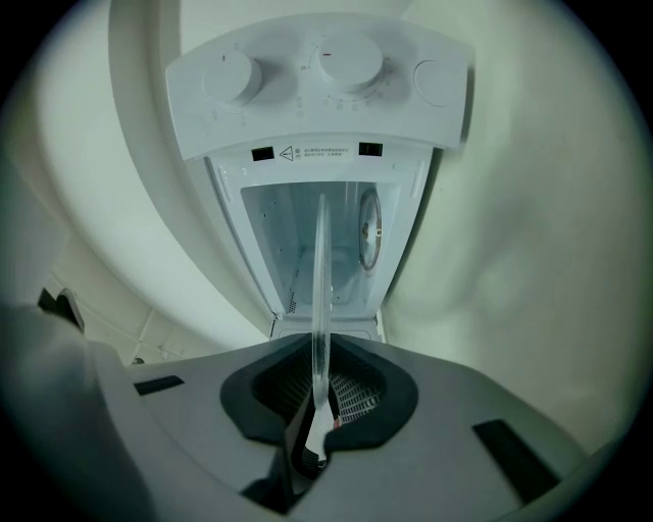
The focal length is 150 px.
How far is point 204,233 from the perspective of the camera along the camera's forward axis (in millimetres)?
621

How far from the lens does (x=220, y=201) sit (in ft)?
0.525

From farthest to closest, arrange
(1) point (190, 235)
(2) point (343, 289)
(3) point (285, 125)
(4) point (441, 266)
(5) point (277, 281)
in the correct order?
1. (1) point (190, 235)
2. (2) point (343, 289)
3. (5) point (277, 281)
4. (4) point (441, 266)
5. (3) point (285, 125)

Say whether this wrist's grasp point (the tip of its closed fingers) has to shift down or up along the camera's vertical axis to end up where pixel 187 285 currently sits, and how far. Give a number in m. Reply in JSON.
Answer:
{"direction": "down", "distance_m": 0.104}

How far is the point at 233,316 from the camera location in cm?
97.4

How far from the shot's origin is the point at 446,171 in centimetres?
13.0

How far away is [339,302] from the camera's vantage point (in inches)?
14.85

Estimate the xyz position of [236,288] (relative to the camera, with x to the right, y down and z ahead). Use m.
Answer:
(-0.582, 0.184, 0.900)

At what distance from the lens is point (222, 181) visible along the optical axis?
144 millimetres

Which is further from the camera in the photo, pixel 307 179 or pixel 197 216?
pixel 197 216

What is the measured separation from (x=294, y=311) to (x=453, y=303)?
11.96 inches

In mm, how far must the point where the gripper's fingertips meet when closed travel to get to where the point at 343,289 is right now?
309

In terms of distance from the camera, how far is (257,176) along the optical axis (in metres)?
0.145

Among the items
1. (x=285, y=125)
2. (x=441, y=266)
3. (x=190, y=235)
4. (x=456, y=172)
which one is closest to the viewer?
(x=285, y=125)

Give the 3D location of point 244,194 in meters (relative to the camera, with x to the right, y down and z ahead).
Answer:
(-0.099, -0.079, 0.165)

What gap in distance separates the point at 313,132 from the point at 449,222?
6.38 inches

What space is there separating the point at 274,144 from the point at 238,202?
0.266 ft

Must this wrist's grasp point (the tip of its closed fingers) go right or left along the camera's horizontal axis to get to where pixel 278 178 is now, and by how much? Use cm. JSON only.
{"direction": "left", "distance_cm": 4.4}

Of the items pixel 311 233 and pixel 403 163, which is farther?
pixel 311 233

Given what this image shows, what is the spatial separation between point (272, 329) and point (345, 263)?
277 mm

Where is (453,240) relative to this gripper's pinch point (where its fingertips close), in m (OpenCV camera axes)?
(0.144, -0.074, 0.032)

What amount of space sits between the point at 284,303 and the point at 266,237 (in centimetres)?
15.4

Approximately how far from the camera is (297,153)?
0.130 metres

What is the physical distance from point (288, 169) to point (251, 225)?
0.289 feet

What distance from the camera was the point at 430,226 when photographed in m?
0.177

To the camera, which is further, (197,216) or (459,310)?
(197,216)

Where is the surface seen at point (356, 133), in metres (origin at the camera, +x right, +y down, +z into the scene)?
(0.023, -0.098, 0.099)
